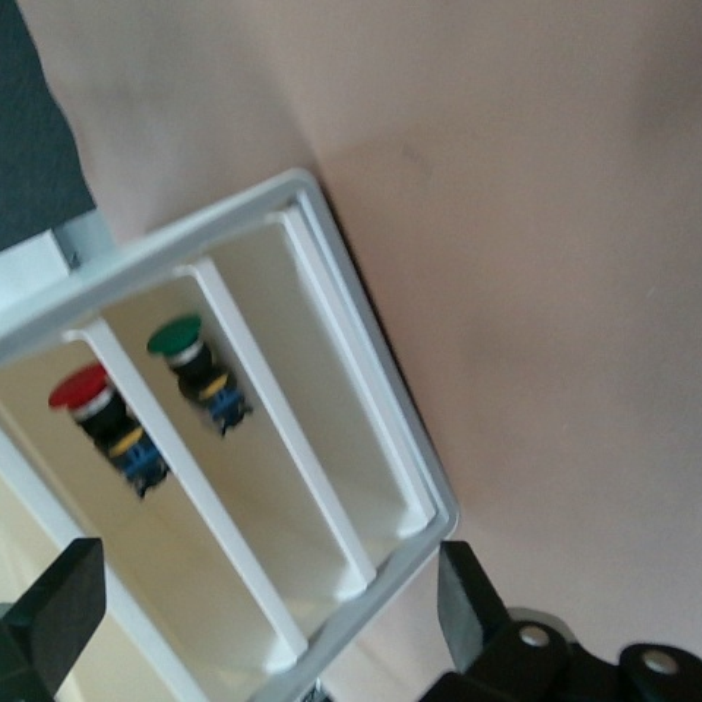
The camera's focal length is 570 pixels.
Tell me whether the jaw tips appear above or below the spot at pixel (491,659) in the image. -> above
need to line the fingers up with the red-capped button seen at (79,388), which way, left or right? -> left
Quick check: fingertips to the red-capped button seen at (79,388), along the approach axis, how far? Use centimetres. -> 14.5
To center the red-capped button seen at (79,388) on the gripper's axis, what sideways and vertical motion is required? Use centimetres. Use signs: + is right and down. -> -11.3, -3.3
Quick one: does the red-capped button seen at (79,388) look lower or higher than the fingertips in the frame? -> higher
